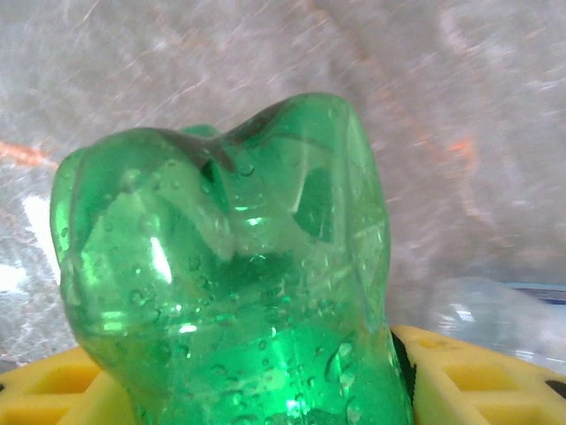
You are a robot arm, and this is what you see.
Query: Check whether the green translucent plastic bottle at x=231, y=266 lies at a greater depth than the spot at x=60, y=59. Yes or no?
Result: no
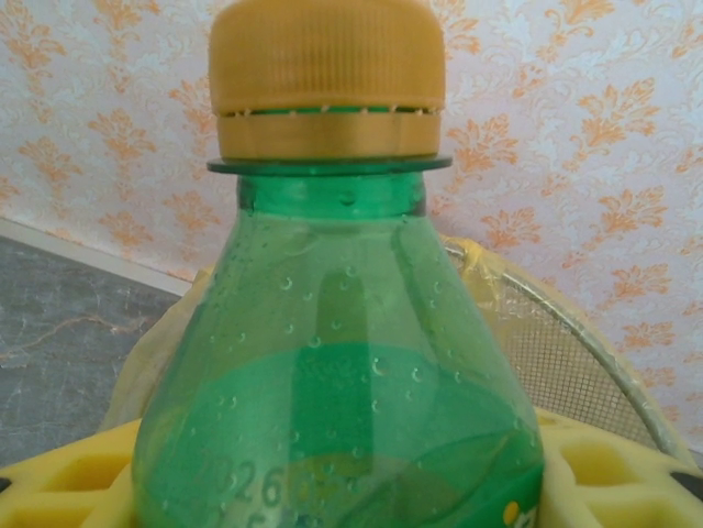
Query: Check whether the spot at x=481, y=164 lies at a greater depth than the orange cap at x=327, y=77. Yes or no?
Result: yes
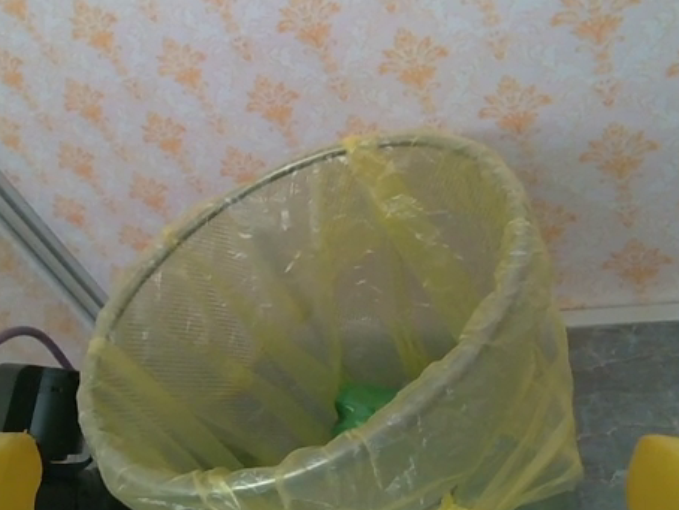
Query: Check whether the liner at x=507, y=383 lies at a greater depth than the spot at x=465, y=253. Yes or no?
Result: no
